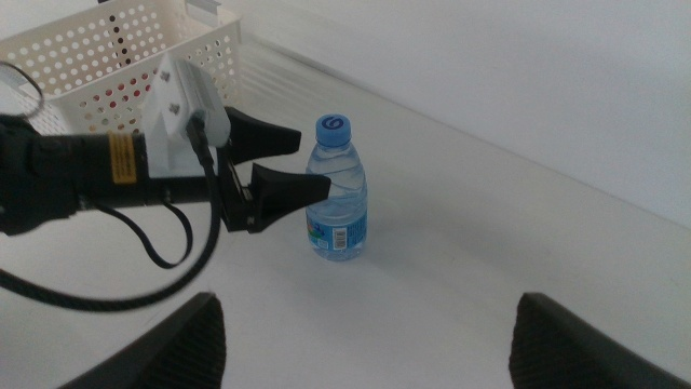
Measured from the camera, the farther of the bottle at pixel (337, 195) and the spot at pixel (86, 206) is the bottle at pixel (337, 195).
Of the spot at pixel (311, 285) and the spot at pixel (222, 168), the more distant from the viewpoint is the spot at pixel (311, 285).
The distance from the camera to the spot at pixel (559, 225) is 56.4cm.
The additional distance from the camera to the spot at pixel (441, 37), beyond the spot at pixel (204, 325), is 54.6cm.
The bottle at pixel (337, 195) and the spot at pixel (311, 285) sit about 11.3cm from each other.
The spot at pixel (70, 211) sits 33.4cm from the camera.
